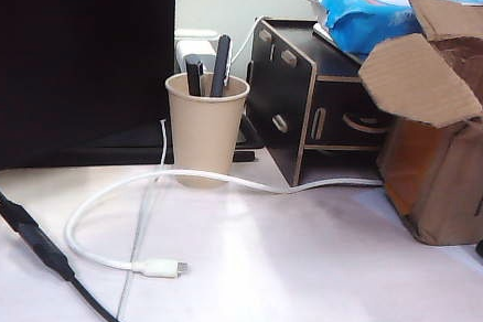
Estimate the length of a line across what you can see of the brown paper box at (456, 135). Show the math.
Physical span ≈ 19.7 cm
Edge pixels: (456, 4), (456, 243)
Apparent span = 243 − 4 = 239 px
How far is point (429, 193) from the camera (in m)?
0.384
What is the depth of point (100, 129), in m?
0.434
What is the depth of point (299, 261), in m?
0.383
